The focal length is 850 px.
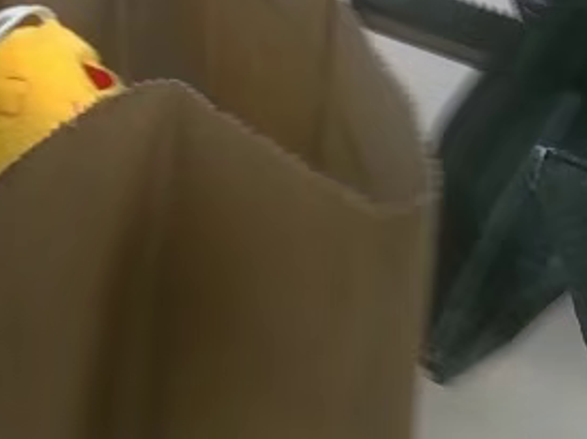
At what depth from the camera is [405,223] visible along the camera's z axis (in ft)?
0.357

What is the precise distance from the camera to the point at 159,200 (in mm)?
127

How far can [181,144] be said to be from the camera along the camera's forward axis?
0.120 meters

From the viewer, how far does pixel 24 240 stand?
9.6 centimetres
